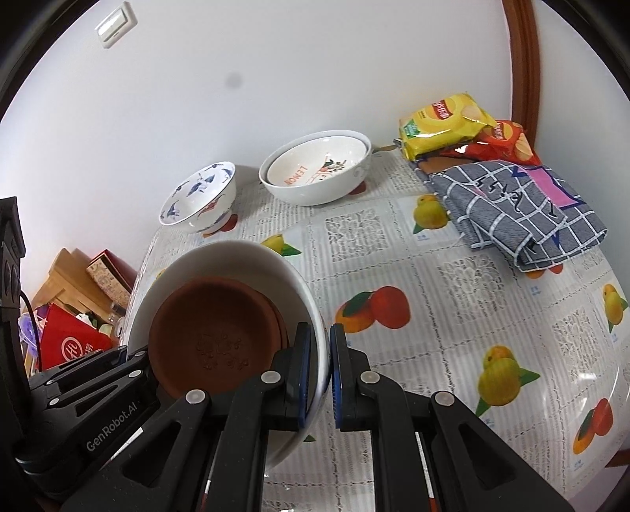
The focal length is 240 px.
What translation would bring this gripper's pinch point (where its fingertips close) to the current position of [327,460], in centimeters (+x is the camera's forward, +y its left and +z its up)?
(5.1, -0.6, -14.8)

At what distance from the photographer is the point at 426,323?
237 millimetres

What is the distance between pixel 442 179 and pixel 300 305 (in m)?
0.285

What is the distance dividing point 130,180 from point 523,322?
0.795 m

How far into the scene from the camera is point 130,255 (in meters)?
0.621

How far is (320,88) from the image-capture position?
1.213ft

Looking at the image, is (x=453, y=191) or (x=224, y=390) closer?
(x=224, y=390)

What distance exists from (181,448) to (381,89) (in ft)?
1.777

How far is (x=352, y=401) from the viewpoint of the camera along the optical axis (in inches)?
2.75

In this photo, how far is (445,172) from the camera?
11.72 inches

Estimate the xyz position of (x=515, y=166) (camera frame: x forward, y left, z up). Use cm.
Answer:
(26.6, -31.1, 16.2)

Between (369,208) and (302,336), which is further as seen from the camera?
(369,208)

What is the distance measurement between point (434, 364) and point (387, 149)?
0.422 m

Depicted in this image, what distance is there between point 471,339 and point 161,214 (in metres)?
0.536

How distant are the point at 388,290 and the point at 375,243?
7.5 cm

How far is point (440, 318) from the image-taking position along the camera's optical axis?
0.771 feet

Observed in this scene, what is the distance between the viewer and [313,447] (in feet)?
0.631

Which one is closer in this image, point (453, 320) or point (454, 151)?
point (453, 320)

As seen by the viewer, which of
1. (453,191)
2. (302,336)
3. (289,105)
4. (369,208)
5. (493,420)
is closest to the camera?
(302,336)

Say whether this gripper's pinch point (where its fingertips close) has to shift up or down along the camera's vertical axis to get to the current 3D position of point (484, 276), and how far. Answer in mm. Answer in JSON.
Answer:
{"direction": "up", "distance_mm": 27}

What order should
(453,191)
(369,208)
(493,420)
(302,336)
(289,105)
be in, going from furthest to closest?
(289,105) > (369,208) > (453,191) > (493,420) > (302,336)

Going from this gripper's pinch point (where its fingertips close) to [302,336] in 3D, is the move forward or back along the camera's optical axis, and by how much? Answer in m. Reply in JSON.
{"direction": "back", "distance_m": 0.029}

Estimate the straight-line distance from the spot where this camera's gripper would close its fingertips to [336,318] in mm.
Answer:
143

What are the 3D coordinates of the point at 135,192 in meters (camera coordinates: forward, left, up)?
(0.469, 0.474, 0.197)

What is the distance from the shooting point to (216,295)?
0.122 m

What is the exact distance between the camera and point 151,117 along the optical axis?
0.344m

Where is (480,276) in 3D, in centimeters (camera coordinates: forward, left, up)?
(24.4, -19.1, -1.0)
